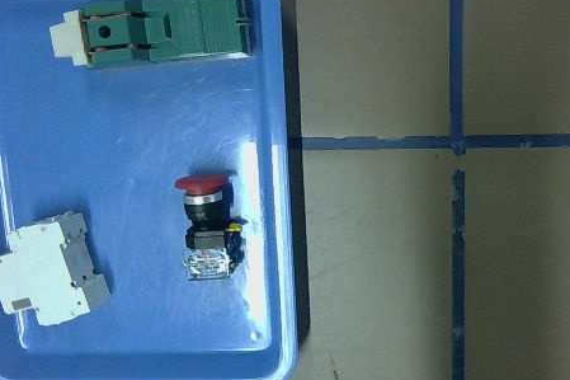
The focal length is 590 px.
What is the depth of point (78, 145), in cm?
46.7
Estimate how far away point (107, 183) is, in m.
0.472
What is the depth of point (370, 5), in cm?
44.4
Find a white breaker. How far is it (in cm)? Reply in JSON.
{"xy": [47, 276], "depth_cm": 44.9}
